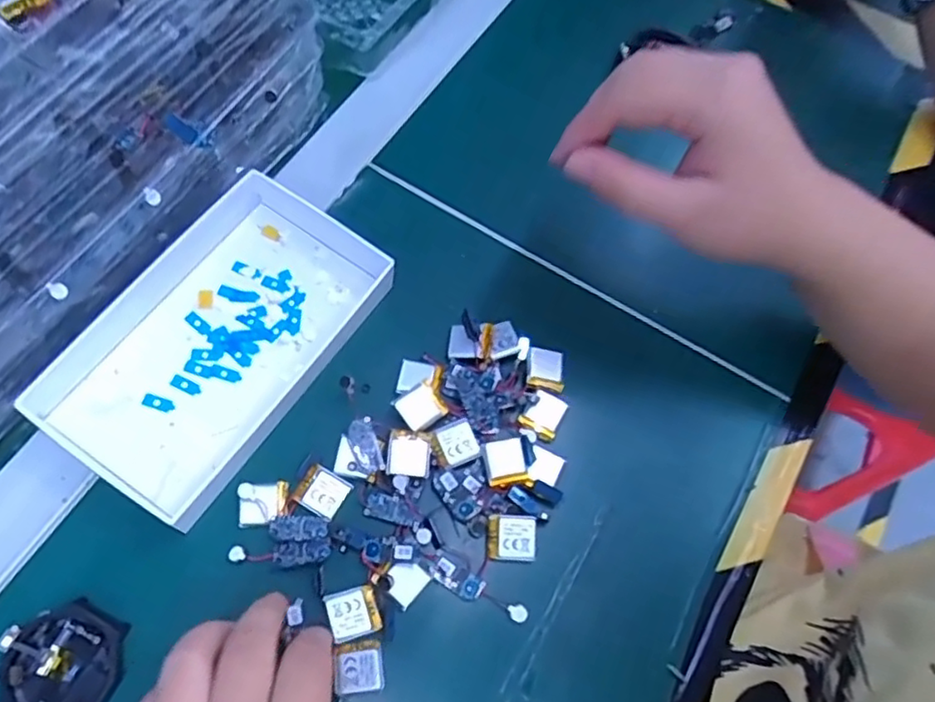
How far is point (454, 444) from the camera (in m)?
0.329
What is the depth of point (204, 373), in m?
0.330
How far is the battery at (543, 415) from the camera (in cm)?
34.0
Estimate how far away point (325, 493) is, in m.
0.318
